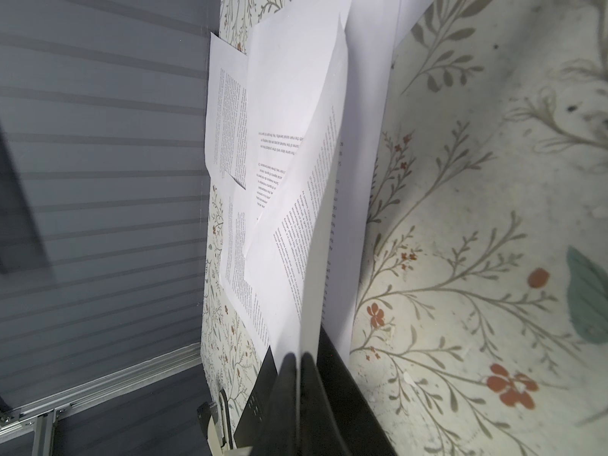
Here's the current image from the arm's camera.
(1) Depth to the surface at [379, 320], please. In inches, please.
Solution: roughly 7.0 in
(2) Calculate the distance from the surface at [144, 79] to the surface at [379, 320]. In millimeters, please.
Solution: roughly 449 mm
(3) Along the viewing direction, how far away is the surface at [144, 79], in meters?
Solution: roughly 0.381 m
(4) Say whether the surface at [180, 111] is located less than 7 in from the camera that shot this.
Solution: no
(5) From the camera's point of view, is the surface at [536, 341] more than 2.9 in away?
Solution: yes
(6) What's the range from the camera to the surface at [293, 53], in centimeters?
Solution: roughly 21.8 cm
